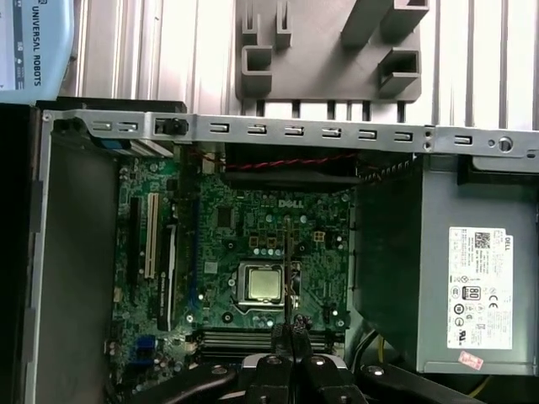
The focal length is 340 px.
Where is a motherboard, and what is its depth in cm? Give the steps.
Pixel: (229, 288)
Edge pixels: (115, 273), (346, 289)
Apparent size = √((346 - 115)² + (289 - 273)²) = 232 px
Actual size ≈ 24.2 cm
Depth = focal length · actual size / apparent size = 340 · 24.2 / 232 = 35.5 cm
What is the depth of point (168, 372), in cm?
34.2
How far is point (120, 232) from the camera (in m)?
0.346
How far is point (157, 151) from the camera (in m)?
0.321
